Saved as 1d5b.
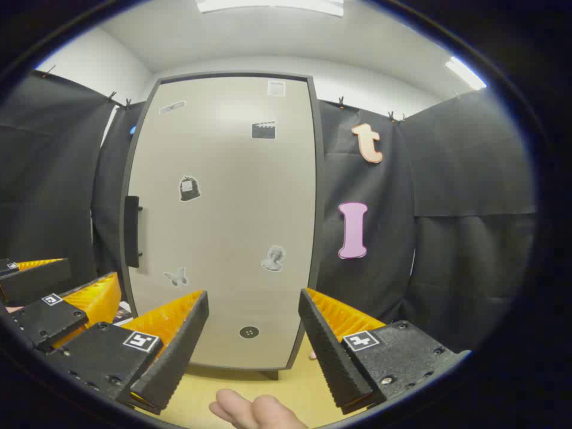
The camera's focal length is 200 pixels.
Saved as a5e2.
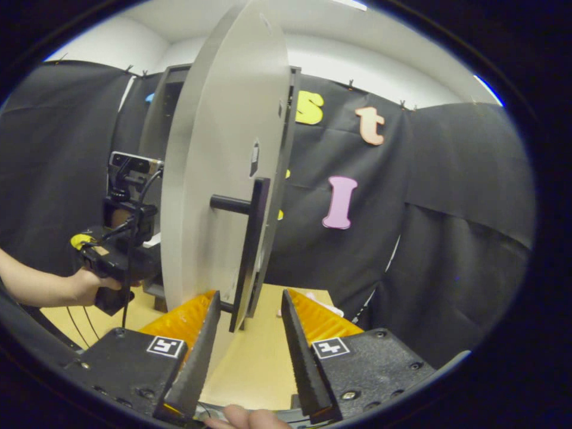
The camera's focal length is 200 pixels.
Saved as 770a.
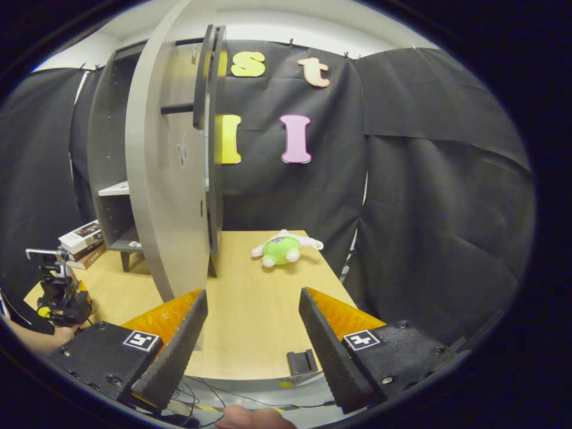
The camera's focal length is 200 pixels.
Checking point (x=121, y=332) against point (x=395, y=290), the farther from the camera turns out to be point (x=395, y=290).
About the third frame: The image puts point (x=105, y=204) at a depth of 37.7 centimetres.
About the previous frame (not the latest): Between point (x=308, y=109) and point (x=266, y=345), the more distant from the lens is point (x=308, y=109).
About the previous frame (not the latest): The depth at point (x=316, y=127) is 97.4 centimetres.
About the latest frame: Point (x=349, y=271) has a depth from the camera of 134.1 centimetres.
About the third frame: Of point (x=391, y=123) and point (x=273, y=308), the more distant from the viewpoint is point (x=391, y=123).
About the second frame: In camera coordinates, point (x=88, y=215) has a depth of 61.1 centimetres.
